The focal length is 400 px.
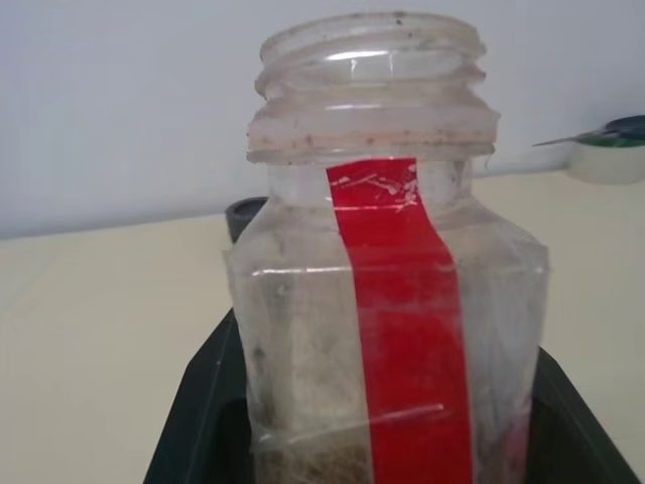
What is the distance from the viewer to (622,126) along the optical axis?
0.540m

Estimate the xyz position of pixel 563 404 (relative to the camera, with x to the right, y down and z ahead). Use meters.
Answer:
(0.040, 0.027, 0.065)

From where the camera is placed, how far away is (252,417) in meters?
0.065

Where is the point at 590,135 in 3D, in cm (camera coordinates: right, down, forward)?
(37.5, -15.0, 54.8)

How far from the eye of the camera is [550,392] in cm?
6.8

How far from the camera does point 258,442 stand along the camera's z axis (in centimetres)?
6.5

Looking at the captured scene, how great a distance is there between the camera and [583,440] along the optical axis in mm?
60

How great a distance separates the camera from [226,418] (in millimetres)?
61

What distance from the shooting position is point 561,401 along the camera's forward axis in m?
0.066

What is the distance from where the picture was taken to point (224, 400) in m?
0.062

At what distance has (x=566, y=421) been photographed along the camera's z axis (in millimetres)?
63
